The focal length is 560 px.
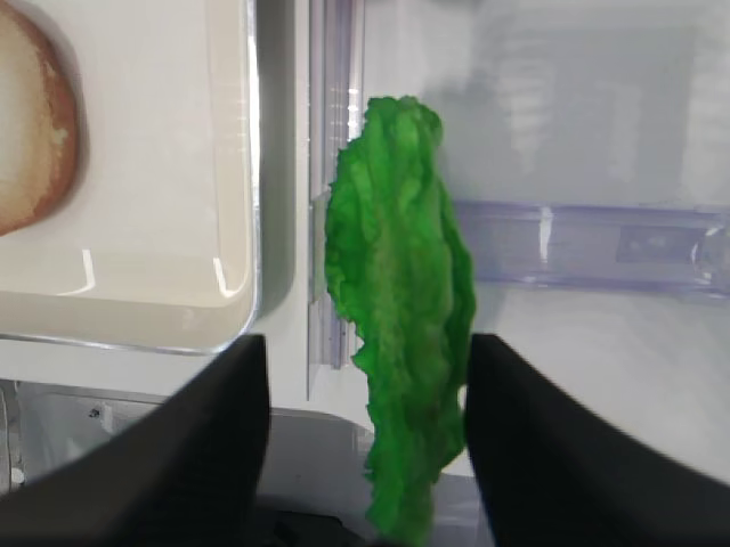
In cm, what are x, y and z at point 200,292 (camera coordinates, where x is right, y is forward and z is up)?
(-7.4, 24.5, -1.6)

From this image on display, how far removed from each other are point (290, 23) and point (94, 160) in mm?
99

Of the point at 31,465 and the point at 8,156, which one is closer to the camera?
the point at 8,156

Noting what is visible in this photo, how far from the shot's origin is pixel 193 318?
240 millimetres

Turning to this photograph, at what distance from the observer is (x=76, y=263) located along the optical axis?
24.8 centimetres

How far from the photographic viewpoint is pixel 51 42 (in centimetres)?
22.0

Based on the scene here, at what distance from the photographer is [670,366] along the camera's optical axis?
0.760 ft

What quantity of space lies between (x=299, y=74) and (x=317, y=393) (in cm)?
13.9

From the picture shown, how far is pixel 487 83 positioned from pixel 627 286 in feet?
0.322

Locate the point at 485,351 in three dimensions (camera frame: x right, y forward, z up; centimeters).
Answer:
(2.3, 10.7, -1.8)

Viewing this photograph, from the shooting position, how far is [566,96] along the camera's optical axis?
0.206 meters

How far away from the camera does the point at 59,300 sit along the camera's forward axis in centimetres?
25.2

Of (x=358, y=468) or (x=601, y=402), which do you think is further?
(x=358, y=468)

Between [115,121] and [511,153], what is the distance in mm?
159

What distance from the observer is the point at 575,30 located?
0.200 meters

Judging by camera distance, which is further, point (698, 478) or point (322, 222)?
point (322, 222)

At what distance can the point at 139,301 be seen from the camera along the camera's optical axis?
0.821 ft
